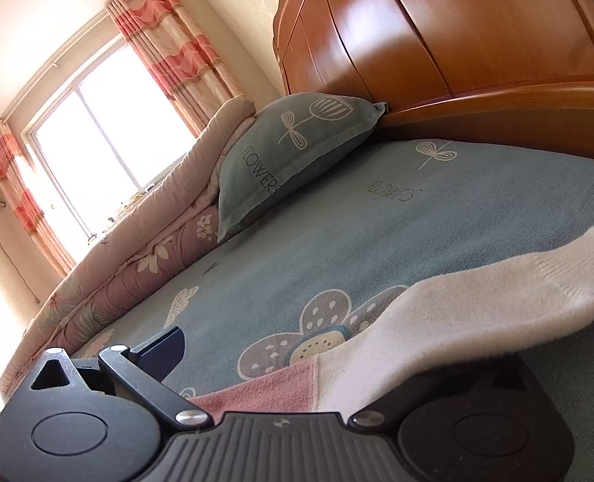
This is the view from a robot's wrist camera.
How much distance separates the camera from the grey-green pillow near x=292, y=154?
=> 589 millimetres
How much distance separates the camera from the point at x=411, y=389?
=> 66 millimetres
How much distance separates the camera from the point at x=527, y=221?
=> 173 millimetres
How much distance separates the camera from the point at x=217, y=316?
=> 359 millimetres
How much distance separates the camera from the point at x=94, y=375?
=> 71 millimetres
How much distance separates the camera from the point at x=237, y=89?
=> 2025 millimetres
